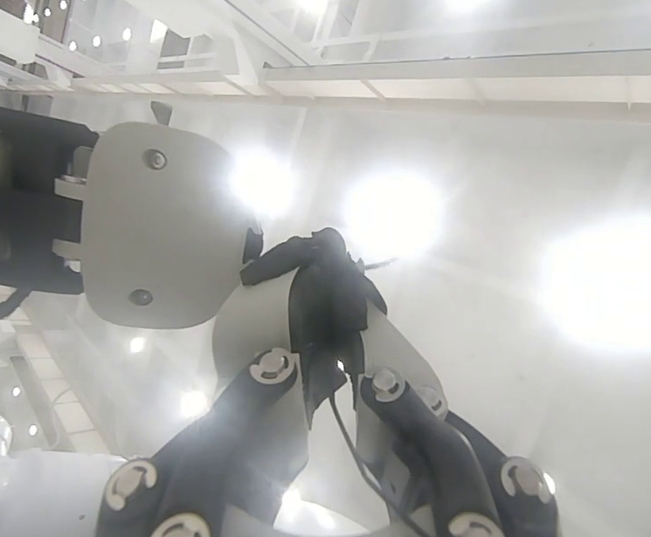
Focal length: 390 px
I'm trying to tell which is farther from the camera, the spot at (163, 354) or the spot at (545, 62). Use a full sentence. Between the spot at (163, 354) and the spot at (545, 62), the greater distance from the camera belongs to the spot at (163, 354).
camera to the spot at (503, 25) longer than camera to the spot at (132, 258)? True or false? True
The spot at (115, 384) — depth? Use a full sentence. The z-distance from the camera to the spot at (115, 384) is 6.05 meters.
